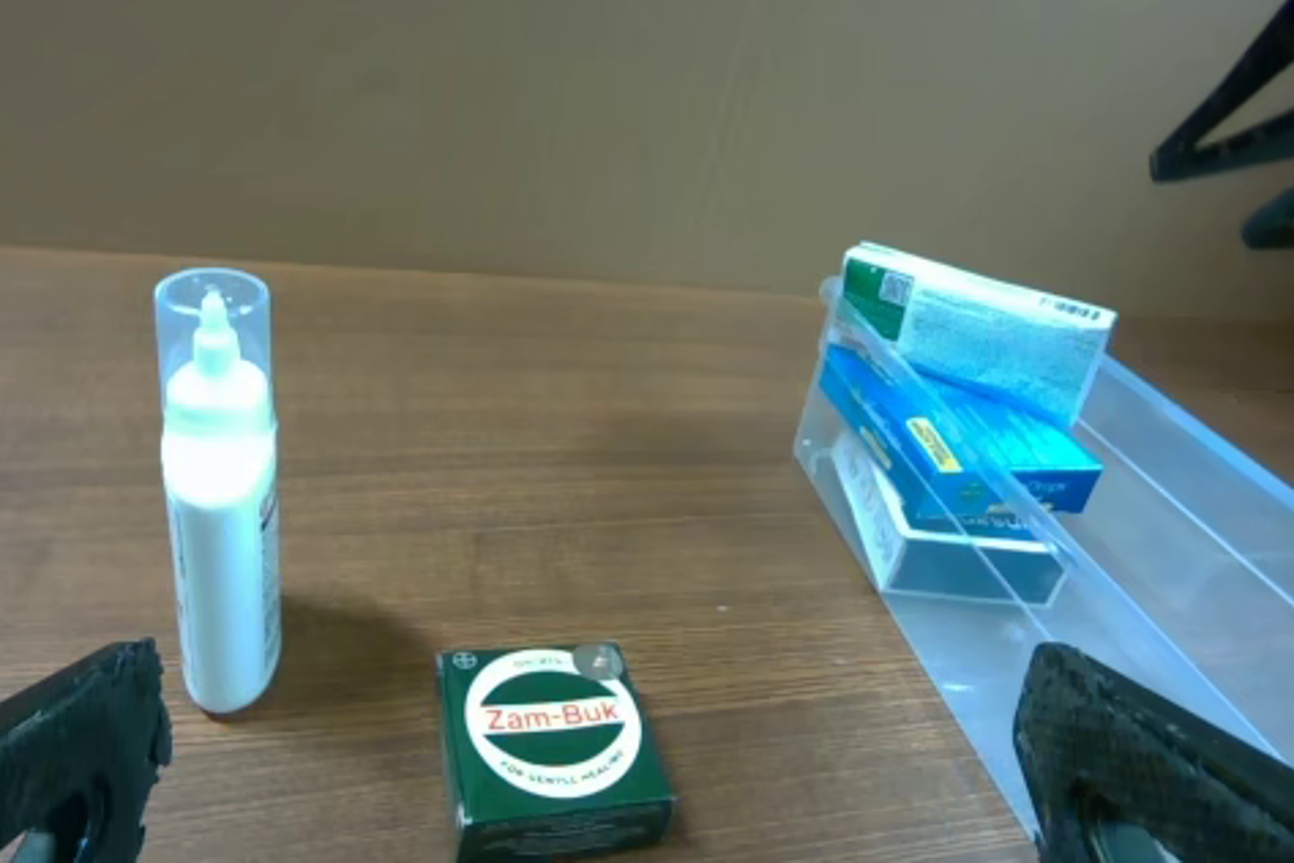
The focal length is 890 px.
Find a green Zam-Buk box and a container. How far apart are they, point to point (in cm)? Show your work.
Green Zam-Buk box: pixel (555, 779), depth ≈ 26.0 cm
Container: pixel (1229, 599), depth ≈ 35.8 cm
Difference across the image ≈ 27.2 cm
Depth difference = 35.8 - 26.0 = 9.8 cm
Straight-line distance = sqrt(difference across the image^2 + depth difference^2) = sqrt(27.2^2 + 9.8^2) = 28.9 cm
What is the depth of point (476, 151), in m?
0.578
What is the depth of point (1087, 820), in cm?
8.3
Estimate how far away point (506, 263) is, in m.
0.624
